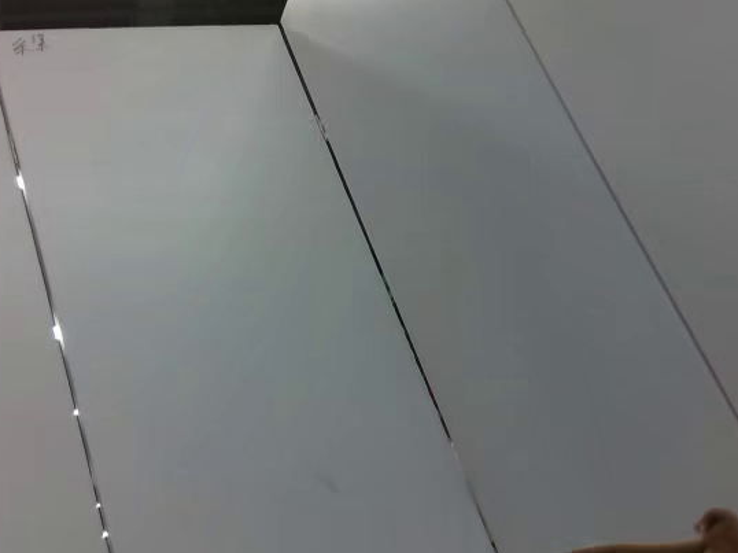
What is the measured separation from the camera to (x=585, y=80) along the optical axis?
2.372 ft

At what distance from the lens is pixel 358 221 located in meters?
1.13

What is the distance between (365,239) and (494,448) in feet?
1.09

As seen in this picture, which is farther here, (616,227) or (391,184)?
(391,184)

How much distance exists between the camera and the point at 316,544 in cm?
89.4

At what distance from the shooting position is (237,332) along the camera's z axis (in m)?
0.98

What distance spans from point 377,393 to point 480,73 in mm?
402

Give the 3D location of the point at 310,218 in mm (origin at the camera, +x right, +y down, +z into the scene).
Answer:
(-78, -77, 1106)

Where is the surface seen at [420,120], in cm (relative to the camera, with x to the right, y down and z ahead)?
(5.9, -17.9, 95.1)

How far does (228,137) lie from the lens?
1120mm

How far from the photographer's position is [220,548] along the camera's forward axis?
2.801ft

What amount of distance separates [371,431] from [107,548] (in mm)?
319

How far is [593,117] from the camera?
0.72m

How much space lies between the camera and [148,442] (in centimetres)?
87.8

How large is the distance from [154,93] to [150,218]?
197 millimetres

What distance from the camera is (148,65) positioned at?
1.13 meters

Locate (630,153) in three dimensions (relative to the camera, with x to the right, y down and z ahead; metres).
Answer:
(0.217, -0.103, 0.696)

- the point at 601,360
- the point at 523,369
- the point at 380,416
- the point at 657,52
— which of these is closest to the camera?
the point at 657,52

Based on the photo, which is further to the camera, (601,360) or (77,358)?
(77,358)

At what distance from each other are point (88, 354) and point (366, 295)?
35.5cm

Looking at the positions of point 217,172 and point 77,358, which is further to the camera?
point 217,172

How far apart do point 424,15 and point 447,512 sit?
0.56 m

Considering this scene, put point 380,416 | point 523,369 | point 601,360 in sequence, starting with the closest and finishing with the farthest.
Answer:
1. point 601,360
2. point 523,369
3. point 380,416
